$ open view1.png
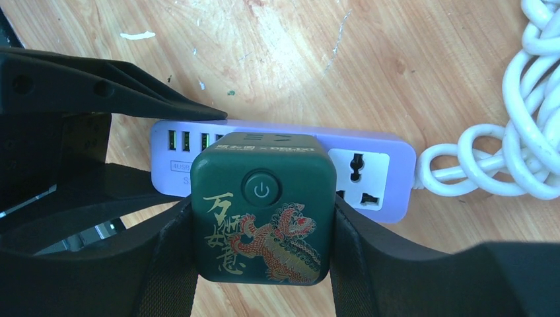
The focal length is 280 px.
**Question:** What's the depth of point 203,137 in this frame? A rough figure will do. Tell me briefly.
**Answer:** Estimated at 17cm.

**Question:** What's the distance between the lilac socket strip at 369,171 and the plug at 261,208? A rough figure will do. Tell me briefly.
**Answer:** It comes to 8cm.

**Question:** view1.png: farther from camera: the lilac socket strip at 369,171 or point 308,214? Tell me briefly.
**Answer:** The lilac socket strip at 369,171, by depth.

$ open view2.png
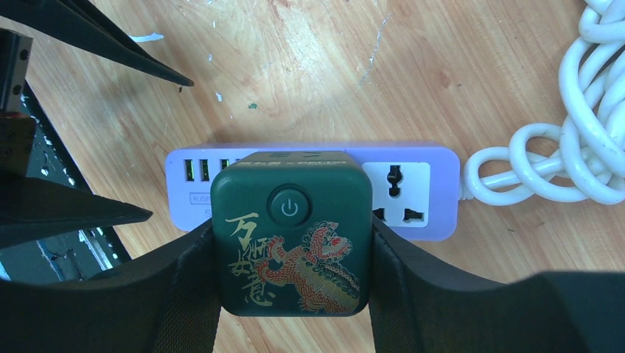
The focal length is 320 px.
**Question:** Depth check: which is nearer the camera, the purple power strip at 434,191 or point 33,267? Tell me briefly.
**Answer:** The purple power strip at 434,191 is in front.

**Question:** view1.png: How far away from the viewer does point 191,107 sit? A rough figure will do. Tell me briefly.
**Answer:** Depth: 18cm.

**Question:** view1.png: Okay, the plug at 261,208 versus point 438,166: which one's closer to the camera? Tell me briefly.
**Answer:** That's the plug at 261,208.

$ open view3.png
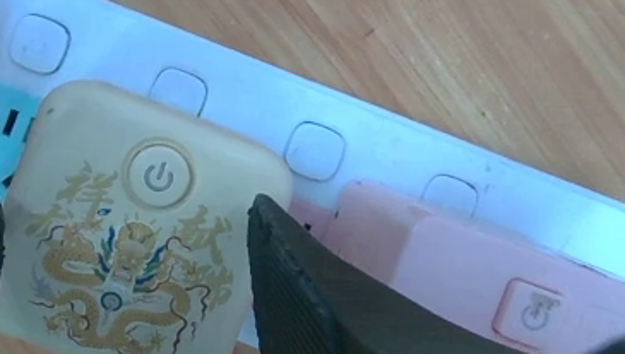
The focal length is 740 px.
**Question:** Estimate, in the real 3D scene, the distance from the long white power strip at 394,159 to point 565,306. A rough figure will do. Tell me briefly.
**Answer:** Around 7cm.

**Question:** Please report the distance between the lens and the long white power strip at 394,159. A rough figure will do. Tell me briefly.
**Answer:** The depth is 21cm.

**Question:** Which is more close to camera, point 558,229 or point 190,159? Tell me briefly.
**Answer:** The closer one is point 190,159.

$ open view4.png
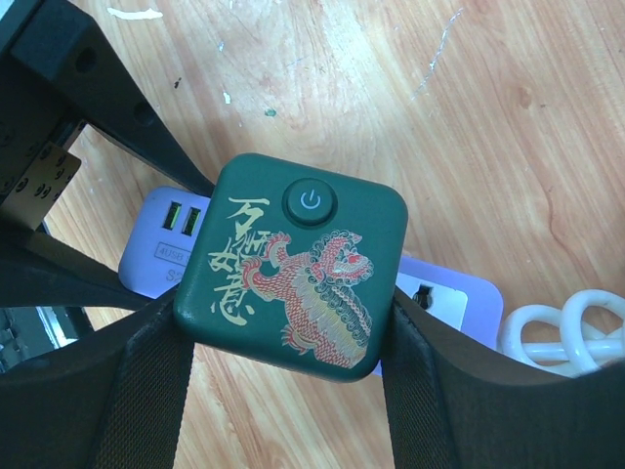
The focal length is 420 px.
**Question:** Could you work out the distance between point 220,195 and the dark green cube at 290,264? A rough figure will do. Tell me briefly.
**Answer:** ~3cm

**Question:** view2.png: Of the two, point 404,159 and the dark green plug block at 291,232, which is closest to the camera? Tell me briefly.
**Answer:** The dark green plug block at 291,232 is closer to the camera.

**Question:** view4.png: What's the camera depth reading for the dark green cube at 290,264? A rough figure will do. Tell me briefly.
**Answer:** Maybe 11cm.

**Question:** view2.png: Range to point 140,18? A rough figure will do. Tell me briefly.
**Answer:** About 22cm.

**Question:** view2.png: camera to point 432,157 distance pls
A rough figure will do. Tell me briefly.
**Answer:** I'd say 16cm.

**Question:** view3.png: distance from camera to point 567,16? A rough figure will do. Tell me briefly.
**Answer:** The camera is 26cm from point 567,16.

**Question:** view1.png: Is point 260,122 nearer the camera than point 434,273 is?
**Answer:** no

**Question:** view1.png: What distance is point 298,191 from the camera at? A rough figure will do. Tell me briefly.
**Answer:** It's roughly 11cm from the lens.

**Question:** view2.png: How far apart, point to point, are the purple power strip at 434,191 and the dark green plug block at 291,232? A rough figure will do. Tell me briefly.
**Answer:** 9cm or so.

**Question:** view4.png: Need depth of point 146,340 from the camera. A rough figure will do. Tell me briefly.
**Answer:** Looks like 10cm.

